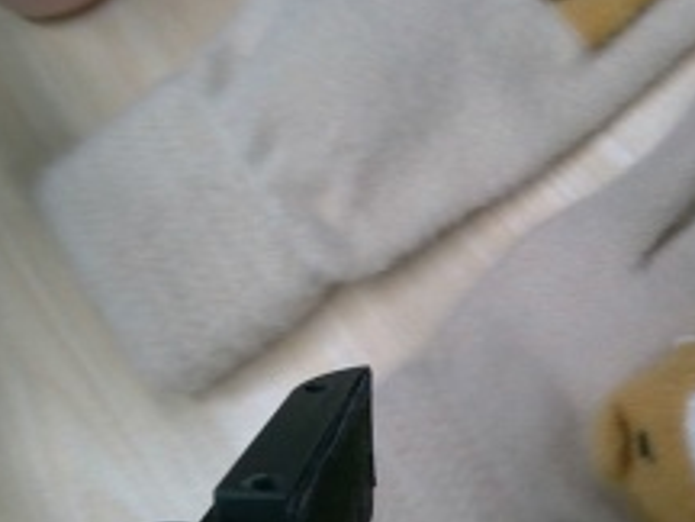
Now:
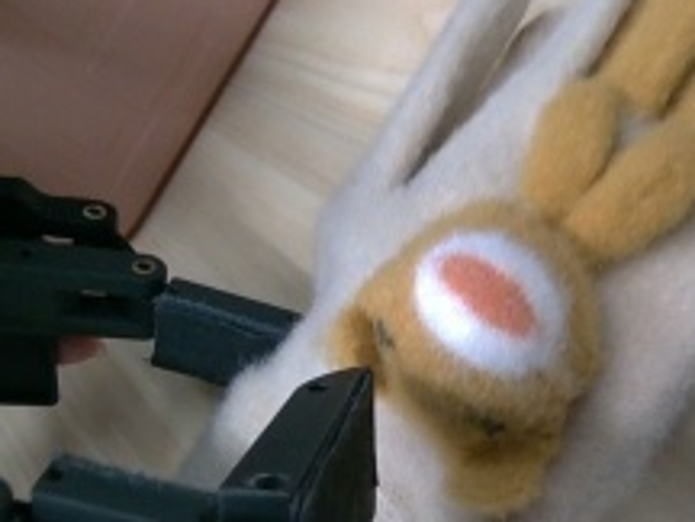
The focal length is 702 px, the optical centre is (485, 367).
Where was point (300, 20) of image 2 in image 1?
out of view
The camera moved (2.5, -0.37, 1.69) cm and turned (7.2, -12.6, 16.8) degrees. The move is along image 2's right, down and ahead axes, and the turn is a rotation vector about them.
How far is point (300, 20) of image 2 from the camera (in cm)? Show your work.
Same point in image 1: out of view, so can't triangulate
Depth ≈ 23.4 cm
